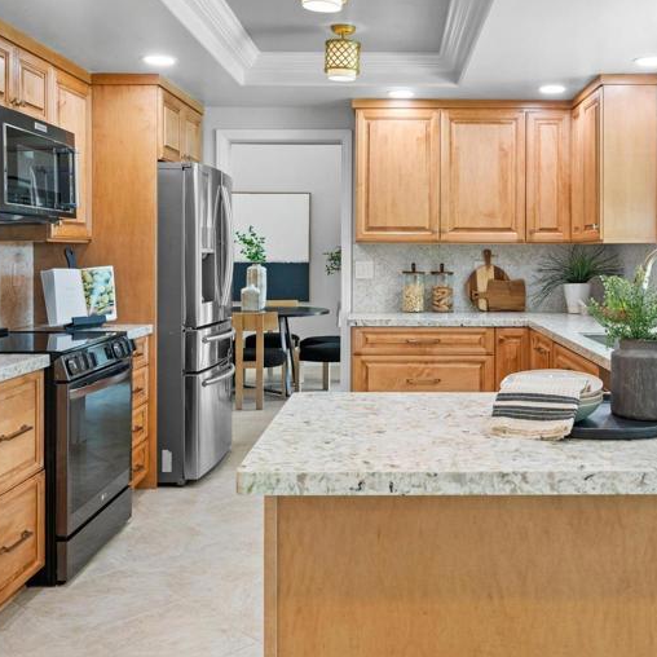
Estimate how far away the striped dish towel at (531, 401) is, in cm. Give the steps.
Opposite edges: (491, 405), (579, 405)
Physical size ≈ 20.1 cm
Apparent size = 579 - 491 = 88 px
Focal length ≈ 770 px
Depth = focal length × physical size / apparent size = 770 × 20.1 / 88 = 175.9 cm
